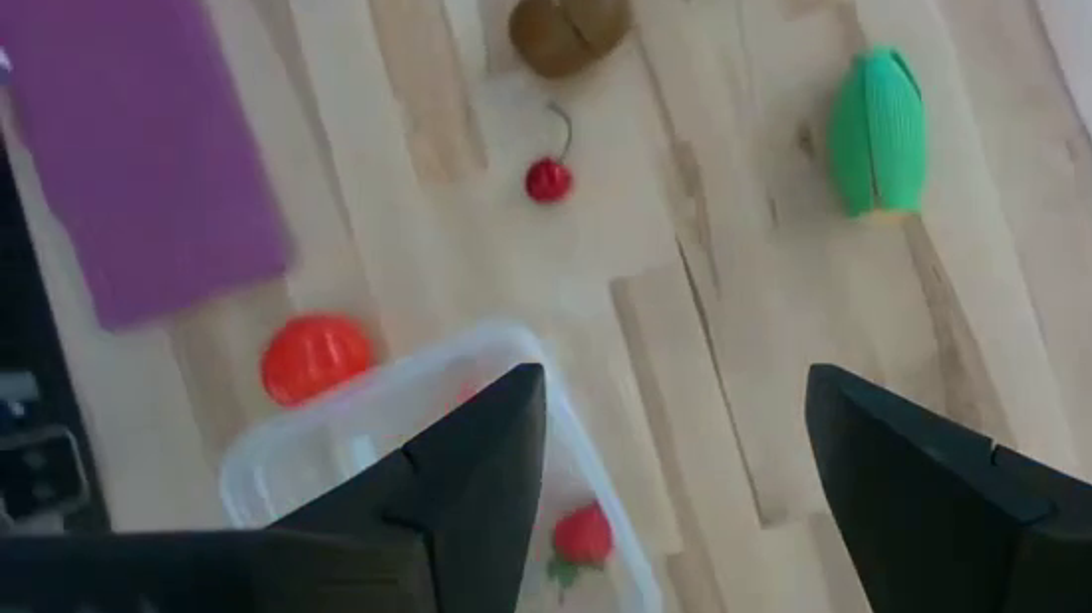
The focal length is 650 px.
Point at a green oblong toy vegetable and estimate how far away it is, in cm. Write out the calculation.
Position in the image: (876, 141)
Opposite edges: (877, 48), (877, 211)
Size in pixels = 211 - 48 = 163 px
Actual size: about 8.5 cm
Depth = focal length * actual size / size in pixels = 650 * 8.5 / 163 = 33.9 cm
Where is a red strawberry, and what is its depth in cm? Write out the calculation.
Position in the image: (580, 534)
Opposite edges: (560, 523), (594, 569)
Size in pixels = sqrt((594 - 560)^2 + (569 - 523)^2) = 57 px
Actual size: about 3.2 cm
Depth = focal length * actual size / size in pixels = 650 * 3.2 / 57 = 36.5 cm
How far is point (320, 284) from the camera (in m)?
0.376
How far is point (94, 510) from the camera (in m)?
0.379
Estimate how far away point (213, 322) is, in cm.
37.9
